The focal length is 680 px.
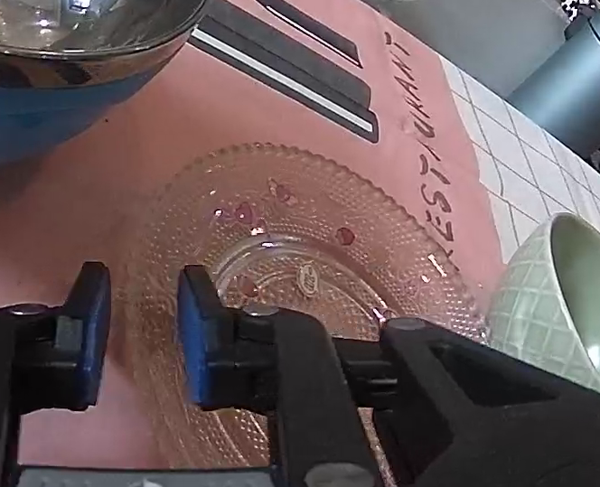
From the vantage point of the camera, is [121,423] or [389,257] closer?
[121,423]

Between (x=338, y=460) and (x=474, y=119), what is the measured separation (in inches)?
15.17

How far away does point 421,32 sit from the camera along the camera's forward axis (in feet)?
4.82

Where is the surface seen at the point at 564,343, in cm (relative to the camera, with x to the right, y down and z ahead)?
(8.8, 3.5, 21.0)

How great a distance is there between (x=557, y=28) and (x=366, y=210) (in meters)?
1.43

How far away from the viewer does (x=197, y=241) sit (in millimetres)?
194

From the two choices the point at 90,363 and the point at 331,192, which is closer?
the point at 90,363

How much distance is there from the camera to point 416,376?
0.09 m

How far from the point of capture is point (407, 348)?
3.82 inches

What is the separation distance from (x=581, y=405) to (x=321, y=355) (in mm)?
37

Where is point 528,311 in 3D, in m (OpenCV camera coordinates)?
(0.078, 0.025, 0.222)

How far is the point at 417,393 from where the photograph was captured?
0.283ft

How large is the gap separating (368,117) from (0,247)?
21.3cm

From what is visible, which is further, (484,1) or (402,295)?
(484,1)

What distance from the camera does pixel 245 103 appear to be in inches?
10.04

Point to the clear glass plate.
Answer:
[308, 234]

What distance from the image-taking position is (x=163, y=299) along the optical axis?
174mm

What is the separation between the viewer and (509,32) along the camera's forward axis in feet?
4.82
